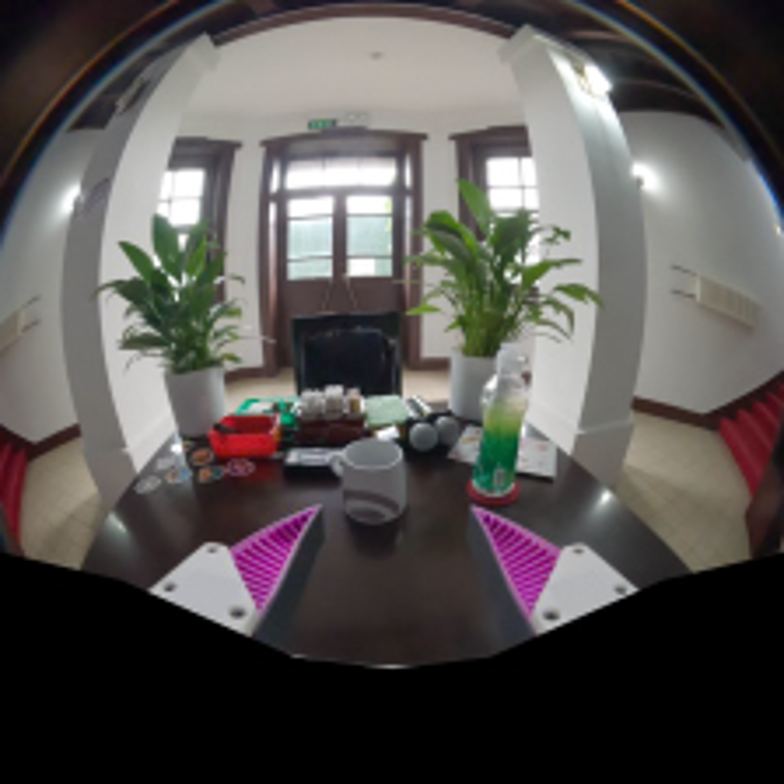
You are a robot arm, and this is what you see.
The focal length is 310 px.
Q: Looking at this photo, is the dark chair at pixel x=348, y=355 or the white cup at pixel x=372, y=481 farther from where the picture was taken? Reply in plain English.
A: Comparing the white cup at pixel x=372, y=481 and the dark chair at pixel x=348, y=355, the more distant object is the dark chair.
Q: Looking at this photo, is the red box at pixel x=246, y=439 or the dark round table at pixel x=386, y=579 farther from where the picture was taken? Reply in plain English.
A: Comparing the dark round table at pixel x=386, y=579 and the red box at pixel x=246, y=439, the more distant object is the red box.
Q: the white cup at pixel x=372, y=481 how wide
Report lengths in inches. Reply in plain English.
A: The real-world width of the white cup at pixel x=372, y=481 is close to 3.3 in.
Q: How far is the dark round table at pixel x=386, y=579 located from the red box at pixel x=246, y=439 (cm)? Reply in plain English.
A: Measured point to point, the dark round table at pixel x=386, y=579 and the red box at pixel x=246, y=439 are 37.6 cm apart.
